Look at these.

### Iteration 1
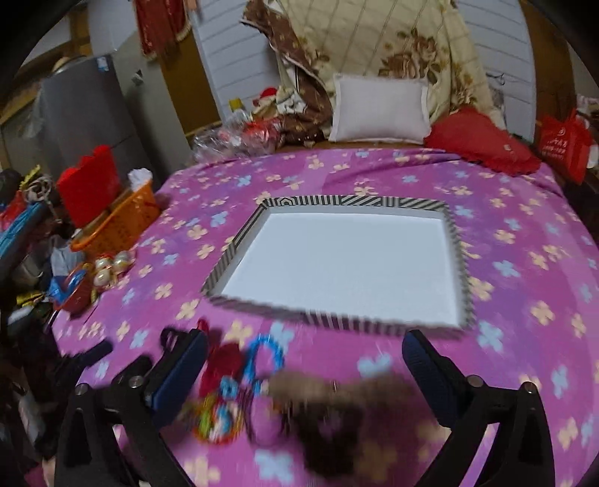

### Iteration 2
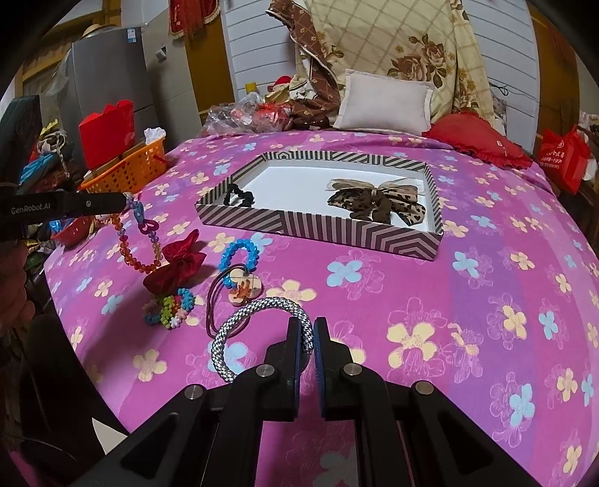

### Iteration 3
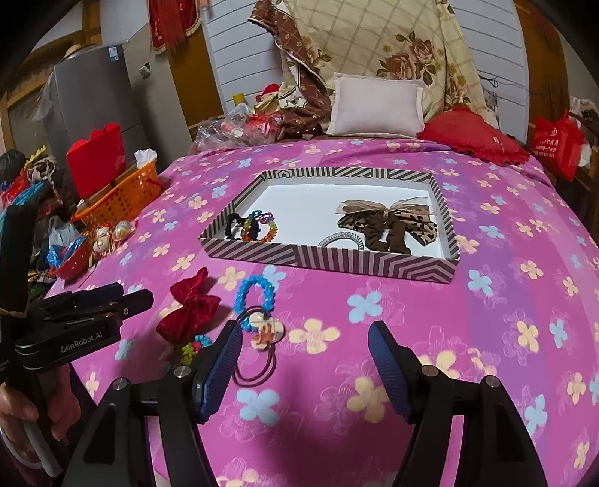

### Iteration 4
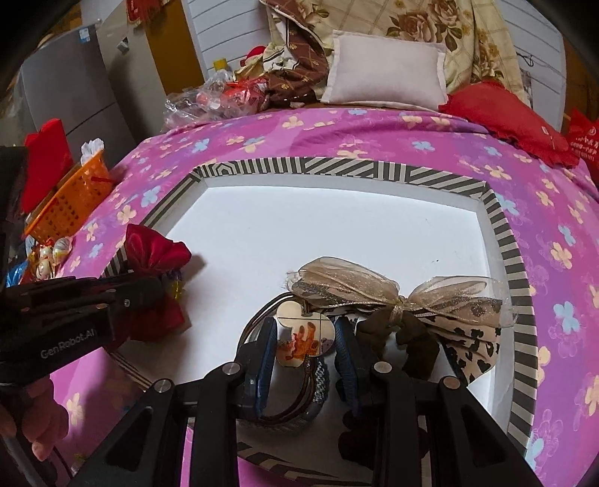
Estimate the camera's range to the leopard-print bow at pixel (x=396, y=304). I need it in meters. The leopard-print bow at pixel (x=396, y=304) is at a depth of 0.110 meters.
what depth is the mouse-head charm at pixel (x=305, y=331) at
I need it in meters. The camera is separated from the mouse-head charm at pixel (x=305, y=331) by 0.121 meters.
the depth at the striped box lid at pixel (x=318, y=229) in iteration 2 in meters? The camera is separated from the striped box lid at pixel (x=318, y=229) in iteration 2 by 0.258 meters.
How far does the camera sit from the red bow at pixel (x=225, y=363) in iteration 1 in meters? The red bow at pixel (x=225, y=363) in iteration 1 appears at a camera distance of 0.225 meters.
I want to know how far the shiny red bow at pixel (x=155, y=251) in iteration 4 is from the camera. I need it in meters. From where the picture was taken, the shiny red bow at pixel (x=155, y=251) in iteration 4 is about 0.160 meters away.
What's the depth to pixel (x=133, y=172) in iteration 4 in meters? The distance from the camera to pixel (x=133, y=172) in iteration 4 is 0.471 meters.
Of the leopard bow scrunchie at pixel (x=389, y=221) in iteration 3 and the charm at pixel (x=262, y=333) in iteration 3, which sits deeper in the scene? Of the leopard bow scrunchie at pixel (x=389, y=221) in iteration 3 and the charm at pixel (x=262, y=333) in iteration 3, the one with the larger depth is the leopard bow scrunchie.
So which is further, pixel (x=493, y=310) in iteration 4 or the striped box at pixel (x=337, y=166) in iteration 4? When pixel (x=493, y=310) in iteration 4 and the striped box at pixel (x=337, y=166) in iteration 4 are compared by camera distance, the farther is the striped box at pixel (x=337, y=166) in iteration 4.
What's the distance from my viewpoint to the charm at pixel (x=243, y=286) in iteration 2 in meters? Measured from the camera, the charm at pixel (x=243, y=286) in iteration 2 is 0.219 meters away.
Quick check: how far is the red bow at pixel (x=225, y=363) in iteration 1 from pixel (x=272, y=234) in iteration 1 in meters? The red bow at pixel (x=225, y=363) in iteration 1 and pixel (x=272, y=234) in iteration 1 sit about 0.242 meters from each other.
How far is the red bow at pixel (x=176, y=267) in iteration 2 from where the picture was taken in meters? The red bow at pixel (x=176, y=267) in iteration 2 appears at a camera distance of 0.234 meters.
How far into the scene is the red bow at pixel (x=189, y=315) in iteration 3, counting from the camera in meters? The photo places the red bow at pixel (x=189, y=315) in iteration 3 at a depth of 0.226 meters.
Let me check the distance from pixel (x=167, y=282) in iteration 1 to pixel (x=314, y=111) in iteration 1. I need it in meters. As the crow flies, pixel (x=167, y=282) in iteration 1 to pixel (x=314, y=111) in iteration 1 is 0.861 meters.
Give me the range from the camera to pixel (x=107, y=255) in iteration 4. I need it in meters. The depth at pixel (x=107, y=255) in iteration 4 is 0.249 meters.
